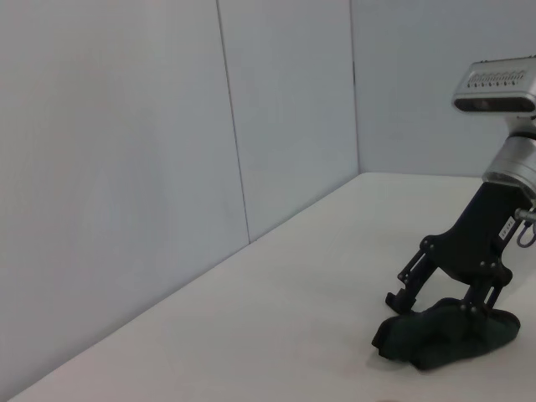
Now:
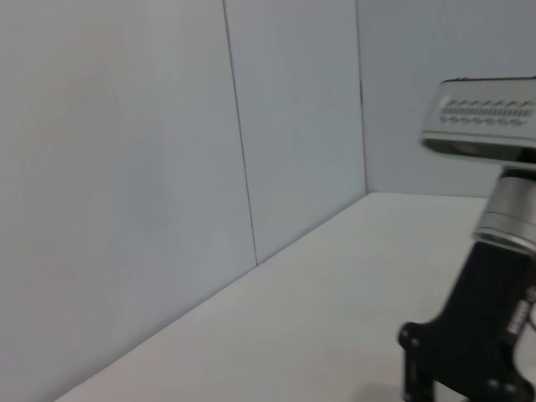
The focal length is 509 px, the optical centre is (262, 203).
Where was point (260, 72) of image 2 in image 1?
[251, 55]
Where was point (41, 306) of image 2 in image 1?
[41, 281]
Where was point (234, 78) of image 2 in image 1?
[225, 61]
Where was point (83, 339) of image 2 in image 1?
[82, 313]
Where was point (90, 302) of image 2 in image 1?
[88, 278]
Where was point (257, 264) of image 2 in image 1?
[250, 242]
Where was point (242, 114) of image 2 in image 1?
[234, 97]
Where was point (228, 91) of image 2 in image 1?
[219, 74]
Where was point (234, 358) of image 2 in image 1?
[226, 330]
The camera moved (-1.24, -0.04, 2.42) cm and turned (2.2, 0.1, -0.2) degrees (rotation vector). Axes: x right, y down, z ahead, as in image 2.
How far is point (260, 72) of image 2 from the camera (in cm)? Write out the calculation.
Match in image 1: (251, 55)
Lens distortion: small
With the camera's turn undone = (251, 55) rotated by (-2.2, -0.1, 0.2) degrees = (251, 76)
Parallax in x = 251 − 260 = -9 px, too small to triangulate
Estimated depth ≈ 71.8 cm
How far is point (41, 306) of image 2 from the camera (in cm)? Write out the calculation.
Match in image 1: (41, 281)
Lens distortion: small
With the camera's turn undone = (41, 281) rotated by (-2.2, -0.1, 0.2) degrees = (38, 300)
Parallax in y = 300 − 306 = -6 px, too small to triangulate
Estimated depth ≈ 47.8 cm
